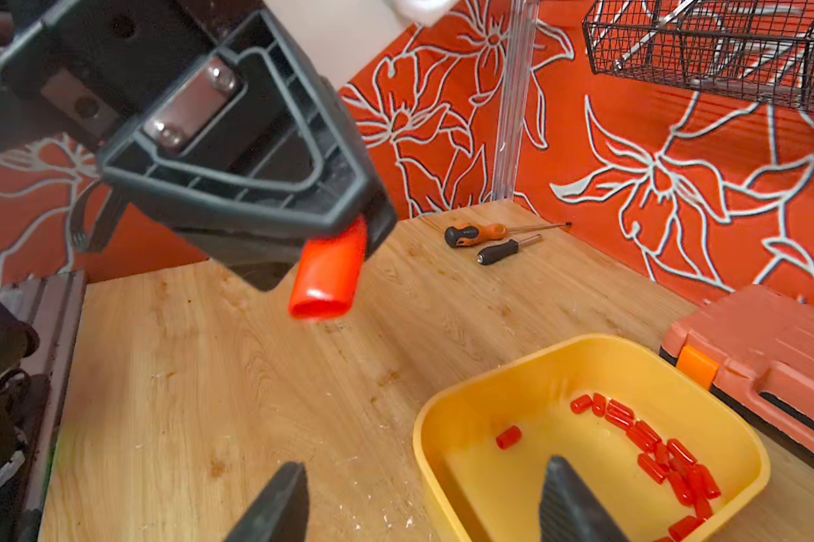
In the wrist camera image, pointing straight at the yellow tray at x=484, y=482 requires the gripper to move down.
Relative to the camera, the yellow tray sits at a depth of 14in.
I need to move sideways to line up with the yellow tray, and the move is 2in to the right.
